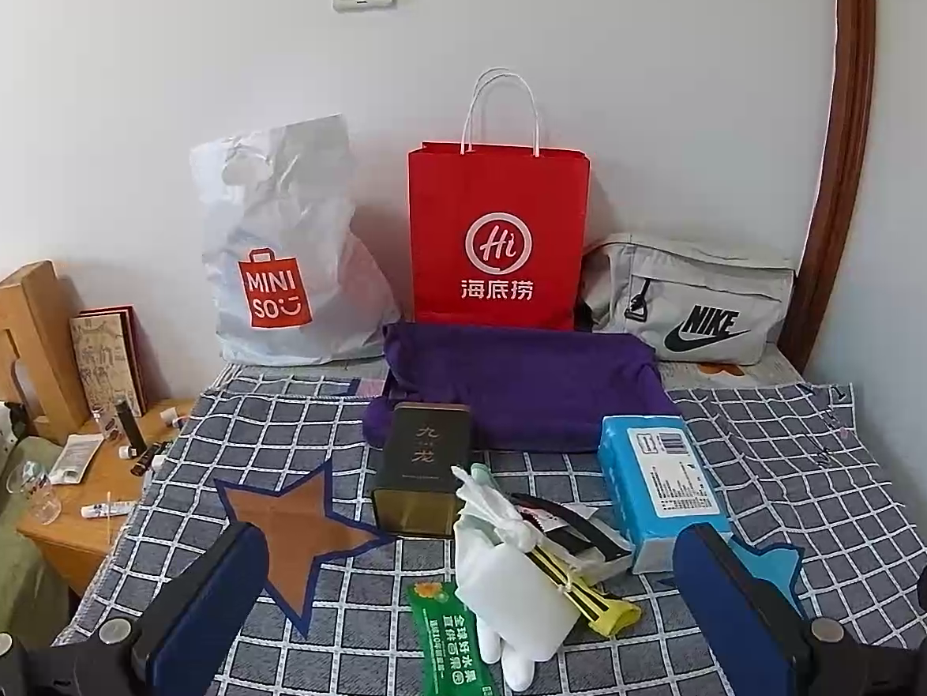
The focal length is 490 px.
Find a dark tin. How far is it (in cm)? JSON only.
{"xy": [422, 468], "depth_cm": 40.9}
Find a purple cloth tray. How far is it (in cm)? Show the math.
Position in the image: (528, 385)
Edges: (385, 384), (666, 393)
Span in the image = √((666 − 385)² + (393 − 384)²) = 281 px
True span ≈ 34.6 cm
Depth = focal length × true span / span in the image = 490 × 34.6 / 281 = 60.3 cm
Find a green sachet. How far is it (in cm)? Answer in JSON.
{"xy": [455, 661], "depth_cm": 32.3}
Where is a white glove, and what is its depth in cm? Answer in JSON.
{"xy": [520, 590], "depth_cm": 31.6}
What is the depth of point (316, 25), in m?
0.523
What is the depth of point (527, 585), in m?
0.318
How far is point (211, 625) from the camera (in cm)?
7.6
